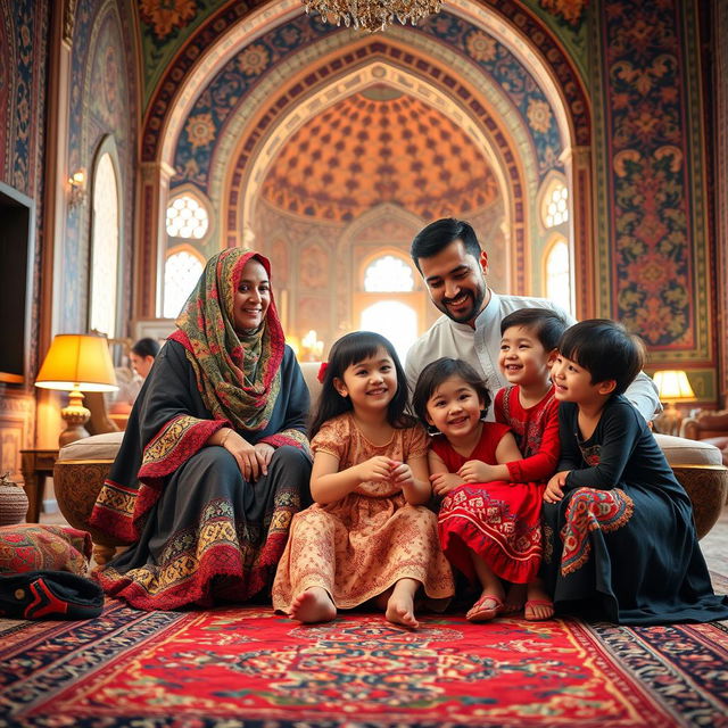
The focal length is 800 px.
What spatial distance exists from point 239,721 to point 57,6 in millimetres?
7071

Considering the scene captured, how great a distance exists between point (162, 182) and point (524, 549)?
28.3ft

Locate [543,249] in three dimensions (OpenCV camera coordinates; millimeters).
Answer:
(2475, -1579, 11102)

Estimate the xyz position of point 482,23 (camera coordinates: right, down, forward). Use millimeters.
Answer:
(1474, -4226, 9969)

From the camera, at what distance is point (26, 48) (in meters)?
6.40

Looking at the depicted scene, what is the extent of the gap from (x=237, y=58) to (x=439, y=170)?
5678 millimetres

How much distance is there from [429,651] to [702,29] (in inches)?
354

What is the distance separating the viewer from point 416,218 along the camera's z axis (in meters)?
15.8

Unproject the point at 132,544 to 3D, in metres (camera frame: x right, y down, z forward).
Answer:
(-0.84, 0.65, 2.92)

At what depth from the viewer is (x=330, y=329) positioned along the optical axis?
15969mm

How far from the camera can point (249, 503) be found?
2639mm

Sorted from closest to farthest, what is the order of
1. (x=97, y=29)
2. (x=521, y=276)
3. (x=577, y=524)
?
(x=577, y=524), (x=97, y=29), (x=521, y=276)

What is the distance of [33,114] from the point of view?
649cm

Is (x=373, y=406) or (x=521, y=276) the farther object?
(x=521, y=276)

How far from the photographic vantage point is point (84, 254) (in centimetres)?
779

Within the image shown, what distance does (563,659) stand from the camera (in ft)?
5.72

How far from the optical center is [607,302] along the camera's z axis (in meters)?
8.98

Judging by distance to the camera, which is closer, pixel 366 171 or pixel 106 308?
pixel 106 308

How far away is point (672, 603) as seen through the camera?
90.6 inches

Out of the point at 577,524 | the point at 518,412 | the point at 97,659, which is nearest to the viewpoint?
the point at 97,659

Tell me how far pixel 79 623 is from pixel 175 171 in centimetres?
912

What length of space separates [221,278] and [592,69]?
777 centimetres

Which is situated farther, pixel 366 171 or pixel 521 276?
pixel 366 171
